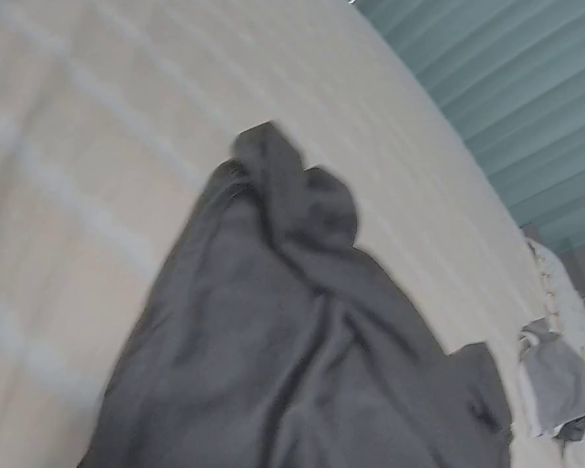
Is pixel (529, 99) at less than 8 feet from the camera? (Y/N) Y.
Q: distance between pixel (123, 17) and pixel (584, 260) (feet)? Just about 6.7 feet.
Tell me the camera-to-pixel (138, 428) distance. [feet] It's roughly 0.4 feet from the lens.
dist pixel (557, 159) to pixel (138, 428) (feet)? roughly 6.1 feet
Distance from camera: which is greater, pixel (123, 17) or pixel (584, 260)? Pixel (584, 260) is deeper.
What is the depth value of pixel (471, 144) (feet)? 4.9 feet from the camera.
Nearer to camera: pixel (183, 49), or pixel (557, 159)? I'd say pixel (183, 49).
